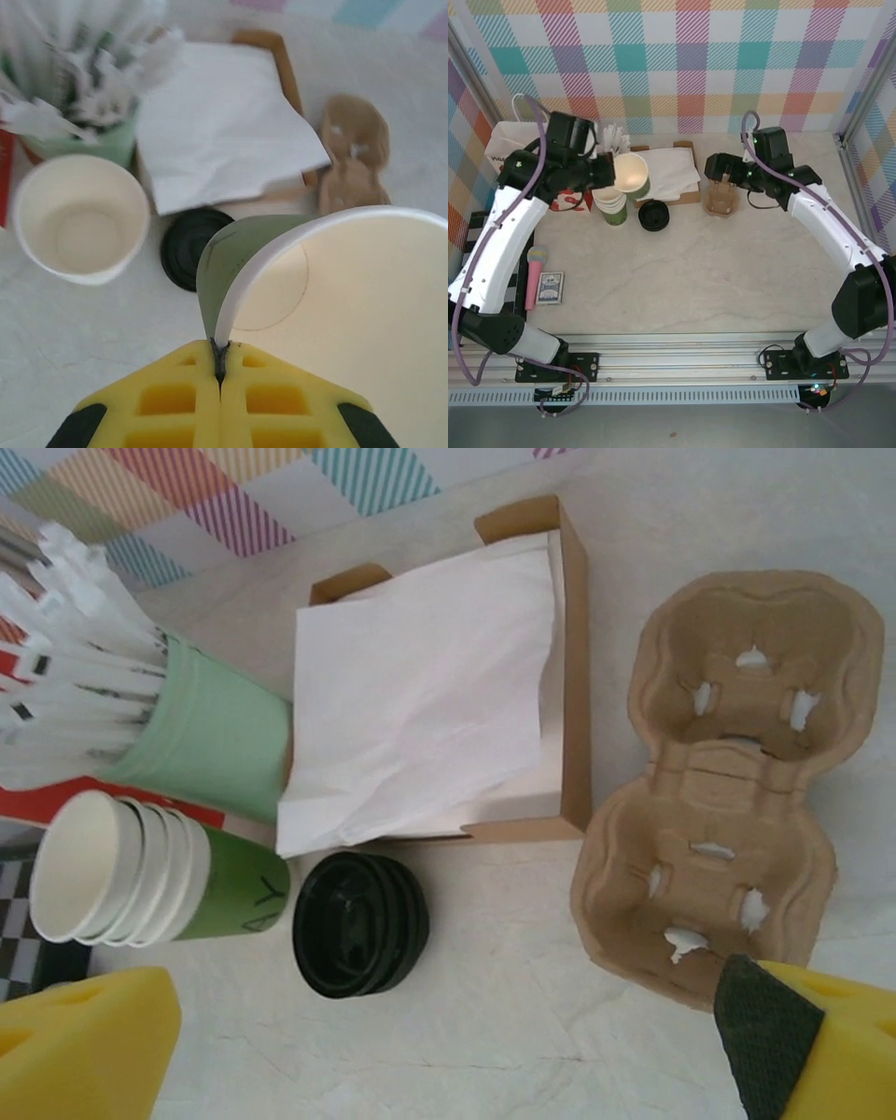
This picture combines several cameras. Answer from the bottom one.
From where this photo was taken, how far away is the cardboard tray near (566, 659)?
I'd say 12.4 in.
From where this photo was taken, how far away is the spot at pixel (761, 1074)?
I'd say 3.2 in.
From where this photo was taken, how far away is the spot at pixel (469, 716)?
I'd say 12.4 in.
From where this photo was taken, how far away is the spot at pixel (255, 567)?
I'd say 23.4 in.
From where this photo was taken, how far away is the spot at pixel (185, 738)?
I'd say 13.3 in.
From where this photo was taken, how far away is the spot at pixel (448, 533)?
I'd say 18.1 in.
